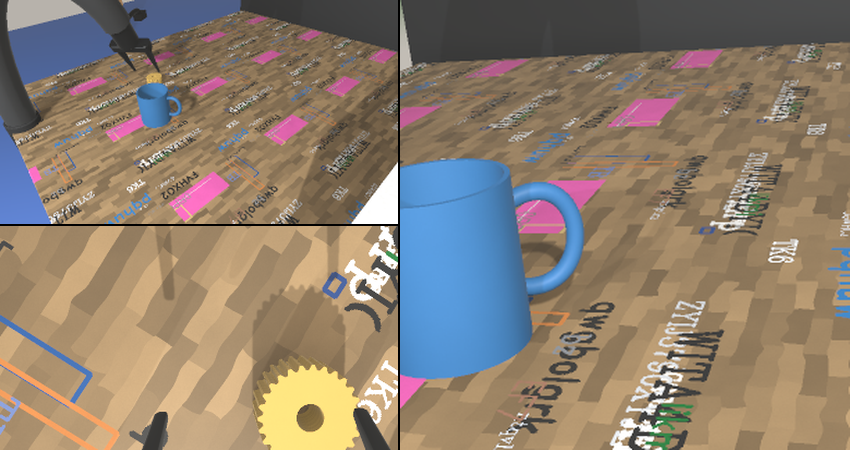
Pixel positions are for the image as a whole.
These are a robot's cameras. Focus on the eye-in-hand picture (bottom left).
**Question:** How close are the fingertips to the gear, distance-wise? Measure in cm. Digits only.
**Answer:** 3.7

